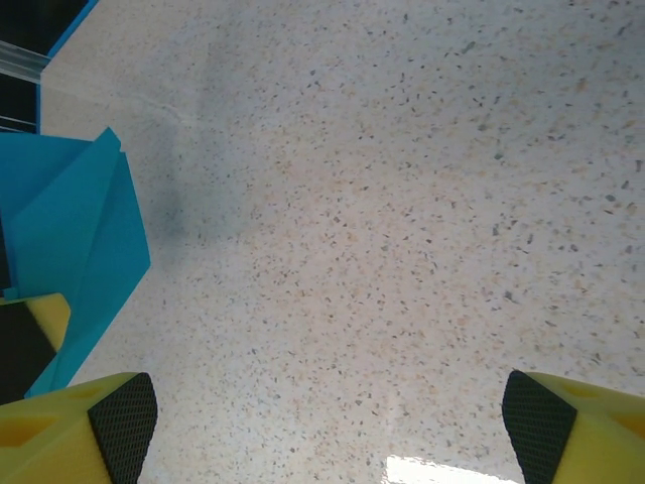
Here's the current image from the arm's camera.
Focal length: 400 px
Seen from the camera, pixel 490,443 lies at a depth of 19.0 cm.
Pixel 125,184 has a depth from the camera of 29.7 cm.
Pixel 41,163 is more remote from the camera than pixel 513,403 by 17.3 cm.
Depth comparison of pixel 275,26 and pixel 153,237: the farther is pixel 153,237.
Pixel 107,200 lies at roughly 28.3 cm from the camera.
